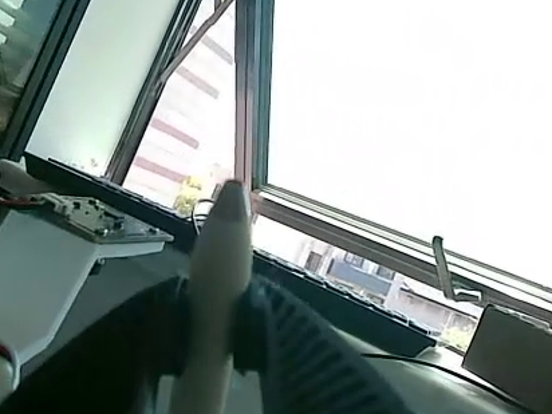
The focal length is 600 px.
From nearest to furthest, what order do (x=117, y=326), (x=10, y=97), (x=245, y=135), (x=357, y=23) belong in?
(x=117, y=326)
(x=10, y=97)
(x=357, y=23)
(x=245, y=135)

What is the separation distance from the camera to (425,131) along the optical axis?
0.789m

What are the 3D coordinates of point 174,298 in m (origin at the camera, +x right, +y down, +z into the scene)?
(-0.020, 0.018, 0.117)

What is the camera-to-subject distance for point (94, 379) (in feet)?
0.310

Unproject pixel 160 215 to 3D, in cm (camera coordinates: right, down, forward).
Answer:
(-9.8, 0.7, 50.7)

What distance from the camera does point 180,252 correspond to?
497 mm

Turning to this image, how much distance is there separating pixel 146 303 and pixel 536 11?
0.670 m

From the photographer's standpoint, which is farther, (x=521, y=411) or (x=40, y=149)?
(x=40, y=149)

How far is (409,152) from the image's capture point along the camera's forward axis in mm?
813

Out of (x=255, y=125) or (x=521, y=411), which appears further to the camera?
(x=255, y=125)

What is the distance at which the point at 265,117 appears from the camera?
90.0cm

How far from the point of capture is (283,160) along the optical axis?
0.932 meters

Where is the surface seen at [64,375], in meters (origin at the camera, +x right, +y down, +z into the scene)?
(-0.033, 0.026, 0.095)

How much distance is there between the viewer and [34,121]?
629mm

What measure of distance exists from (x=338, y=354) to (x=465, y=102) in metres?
0.698

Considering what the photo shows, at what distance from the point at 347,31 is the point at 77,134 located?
1.216ft

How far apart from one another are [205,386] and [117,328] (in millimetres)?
27

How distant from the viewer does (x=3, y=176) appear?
615mm

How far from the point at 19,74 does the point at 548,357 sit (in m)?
0.552

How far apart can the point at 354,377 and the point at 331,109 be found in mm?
772

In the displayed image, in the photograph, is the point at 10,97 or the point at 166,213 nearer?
the point at 166,213

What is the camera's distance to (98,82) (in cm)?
68.0

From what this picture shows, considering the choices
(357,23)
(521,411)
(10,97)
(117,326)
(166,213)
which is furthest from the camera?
(357,23)
